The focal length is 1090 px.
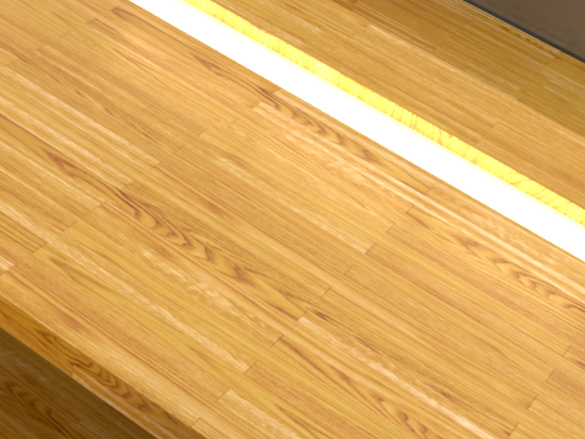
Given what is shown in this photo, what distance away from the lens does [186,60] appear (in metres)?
1.43

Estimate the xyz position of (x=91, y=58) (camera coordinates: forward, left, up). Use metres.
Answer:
(1.38, 0.25, 0.20)

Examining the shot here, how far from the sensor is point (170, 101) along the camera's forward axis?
4.45 ft

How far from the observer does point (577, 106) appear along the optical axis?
335 cm

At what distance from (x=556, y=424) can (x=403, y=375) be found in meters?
0.16

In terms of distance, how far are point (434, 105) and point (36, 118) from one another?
53cm

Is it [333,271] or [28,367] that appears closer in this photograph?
[333,271]

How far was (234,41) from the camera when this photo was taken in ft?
5.01

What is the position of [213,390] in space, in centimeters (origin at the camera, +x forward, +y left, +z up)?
(103, 8, -16)

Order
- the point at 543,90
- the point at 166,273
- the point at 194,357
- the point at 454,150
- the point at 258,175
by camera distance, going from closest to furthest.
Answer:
the point at 194,357 < the point at 166,273 < the point at 258,175 < the point at 454,150 < the point at 543,90

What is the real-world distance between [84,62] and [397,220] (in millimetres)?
441

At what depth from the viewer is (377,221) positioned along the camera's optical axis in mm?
1272

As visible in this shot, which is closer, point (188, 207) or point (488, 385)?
point (488, 385)

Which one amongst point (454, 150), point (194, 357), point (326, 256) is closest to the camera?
point (194, 357)

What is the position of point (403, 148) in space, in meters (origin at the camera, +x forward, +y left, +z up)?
(1.43, -0.14, 0.09)

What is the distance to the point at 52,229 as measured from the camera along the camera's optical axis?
1142 millimetres

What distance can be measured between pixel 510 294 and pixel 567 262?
0.35 ft

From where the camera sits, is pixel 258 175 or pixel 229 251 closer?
pixel 229 251

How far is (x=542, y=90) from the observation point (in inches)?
133

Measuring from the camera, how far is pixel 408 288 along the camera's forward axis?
1201 mm

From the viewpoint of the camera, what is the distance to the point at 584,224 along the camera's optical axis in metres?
1.39

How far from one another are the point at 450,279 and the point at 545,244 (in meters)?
0.16

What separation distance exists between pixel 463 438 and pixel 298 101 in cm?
54
